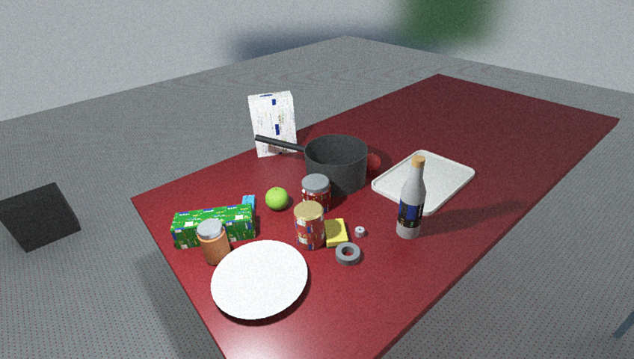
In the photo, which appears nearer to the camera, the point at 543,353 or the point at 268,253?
the point at 268,253

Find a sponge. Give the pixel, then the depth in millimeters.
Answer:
(335,232), 867 millimeters

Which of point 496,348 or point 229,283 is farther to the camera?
point 496,348

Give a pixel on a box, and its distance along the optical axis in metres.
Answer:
(230, 218), 0.863 metres

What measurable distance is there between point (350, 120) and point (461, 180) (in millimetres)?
582

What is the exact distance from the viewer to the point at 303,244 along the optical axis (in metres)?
0.844

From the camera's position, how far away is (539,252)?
1.929 metres

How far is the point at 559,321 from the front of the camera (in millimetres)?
1580

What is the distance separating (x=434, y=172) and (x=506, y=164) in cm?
25.7

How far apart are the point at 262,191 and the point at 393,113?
30.08 inches

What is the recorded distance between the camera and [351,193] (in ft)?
3.395

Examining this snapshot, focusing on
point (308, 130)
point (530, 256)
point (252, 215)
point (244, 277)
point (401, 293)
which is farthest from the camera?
point (530, 256)

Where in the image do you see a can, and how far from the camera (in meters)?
(309, 224), 0.800 meters

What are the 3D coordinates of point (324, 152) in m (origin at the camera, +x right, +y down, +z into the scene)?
(0.027, -0.095, 1.152)

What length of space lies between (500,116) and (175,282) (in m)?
1.862

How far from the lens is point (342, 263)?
31.81 inches

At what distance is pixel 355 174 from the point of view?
100.1cm

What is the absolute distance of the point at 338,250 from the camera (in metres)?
0.824

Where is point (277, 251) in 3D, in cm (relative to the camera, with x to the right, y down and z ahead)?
(-10.1, 18.3, 84.0)

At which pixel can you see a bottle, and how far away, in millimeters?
(412, 200), 797 millimeters

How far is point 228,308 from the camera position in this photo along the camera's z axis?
0.706 metres
